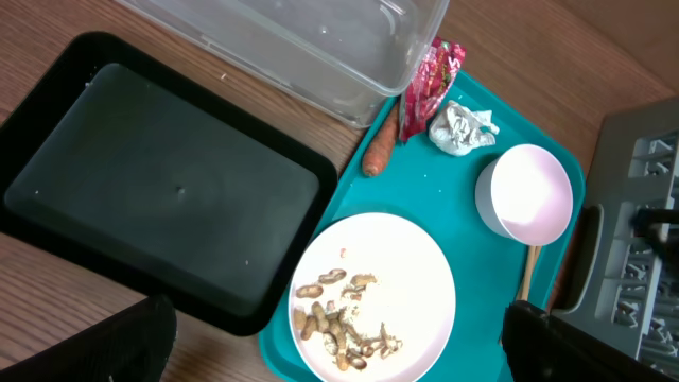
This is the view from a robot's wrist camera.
> from the fingertips, is the red wrapper under 10 centimetres away
no
> Would the teal tray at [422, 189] remain out ahead of the end effector after it moves 56 centimetres forward?
no
> I'm aiming for the teal tray: left or right from here?
right
